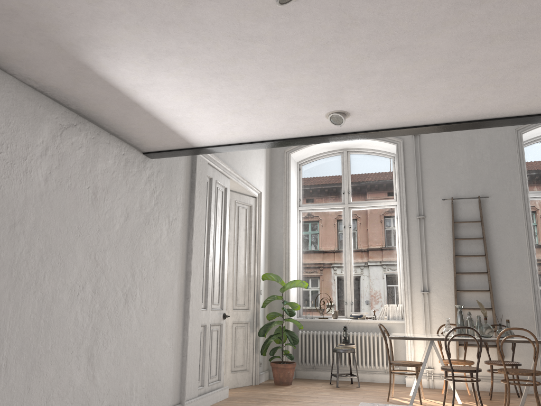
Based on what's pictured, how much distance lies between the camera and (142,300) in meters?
4.17

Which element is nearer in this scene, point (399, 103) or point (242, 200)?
point (399, 103)

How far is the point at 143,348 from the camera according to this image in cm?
415

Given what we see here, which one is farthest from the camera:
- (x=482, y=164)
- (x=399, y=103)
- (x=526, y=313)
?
(x=482, y=164)

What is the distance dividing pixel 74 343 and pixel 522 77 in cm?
344

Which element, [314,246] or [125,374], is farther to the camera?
[314,246]

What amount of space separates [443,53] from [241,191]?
474cm

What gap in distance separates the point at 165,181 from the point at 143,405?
208 centimetres

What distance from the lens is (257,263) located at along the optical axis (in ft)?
23.8

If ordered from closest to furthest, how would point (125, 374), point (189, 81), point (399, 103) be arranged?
point (189, 81)
point (399, 103)
point (125, 374)

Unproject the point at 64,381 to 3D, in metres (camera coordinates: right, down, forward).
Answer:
(-1.41, 1.20, 3.21)

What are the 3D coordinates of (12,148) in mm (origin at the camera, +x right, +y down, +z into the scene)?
(-1592, -362, 2891)

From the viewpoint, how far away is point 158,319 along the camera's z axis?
14.5 feet

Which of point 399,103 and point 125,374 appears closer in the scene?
point 399,103

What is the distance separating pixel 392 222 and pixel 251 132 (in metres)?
4.79

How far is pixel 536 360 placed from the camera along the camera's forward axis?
4.95m

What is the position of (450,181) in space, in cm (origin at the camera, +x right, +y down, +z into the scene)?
(282, -41, 731)

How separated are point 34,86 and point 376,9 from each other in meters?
2.21

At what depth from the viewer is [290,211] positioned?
26.2ft

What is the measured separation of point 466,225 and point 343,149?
2.49 meters

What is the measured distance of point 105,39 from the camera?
8.22ft

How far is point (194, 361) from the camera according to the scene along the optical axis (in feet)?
16.6

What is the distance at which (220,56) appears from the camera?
265 cm
